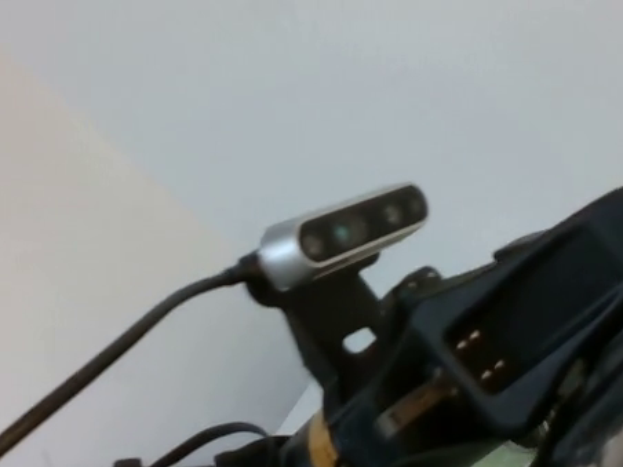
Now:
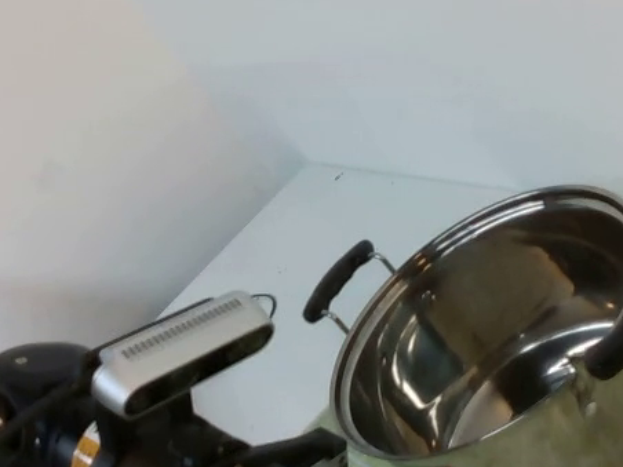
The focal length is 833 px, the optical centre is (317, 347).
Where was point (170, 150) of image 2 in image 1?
[233, 313]
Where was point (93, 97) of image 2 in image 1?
[157, 277]
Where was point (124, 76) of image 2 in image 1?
[183, 254]
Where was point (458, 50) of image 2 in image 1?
[503, 122]
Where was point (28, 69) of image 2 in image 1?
[97, 263]
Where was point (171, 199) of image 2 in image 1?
[241, 357]
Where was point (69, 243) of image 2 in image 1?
[153, 415]
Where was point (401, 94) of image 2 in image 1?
[452, 187]
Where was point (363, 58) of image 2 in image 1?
[410, 164]
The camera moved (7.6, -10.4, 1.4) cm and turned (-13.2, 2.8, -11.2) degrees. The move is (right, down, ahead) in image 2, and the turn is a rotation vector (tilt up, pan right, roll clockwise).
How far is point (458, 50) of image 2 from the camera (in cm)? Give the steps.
Match in image 1: (503, 122)
Lens distortion: small
Corrected for the turn = (503, 122) rotated by (13.2, -2.8, 11.2) degrees = (538, -55)
Shift in y = -55 - 50 = -105 px
Pixels from centre = -55 - 347 = -402 px
Depth = (focal length · move down - pixels from centre · move ahead) / shift = (833 · (-10.4) - (-402) · 1.4) / (-105) = (-8663.2 - (-562.8)) / (-105) = -8100.4 / (-105) = 77.1 cm
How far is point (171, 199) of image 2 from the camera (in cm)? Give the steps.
Match in image 1: (241, 357)
Lens distortion: small
Corrected for the turn = (241, 357) rotated by (13.2, -2.8, 11.2) degrees = (216, 143)
Shift in y = 143 - 199 = -56 px
Pixels from centre = 143 - 347 = -204 px
Depth = (focal length · move down - pixels from centre · move ahead) / shift = (833 · (-10.4) - (-204) · 1.4) / (-56) = (-8663.2 - (-285.6)) / (-56) = -8377.6 / (-56) = 149.6 cm
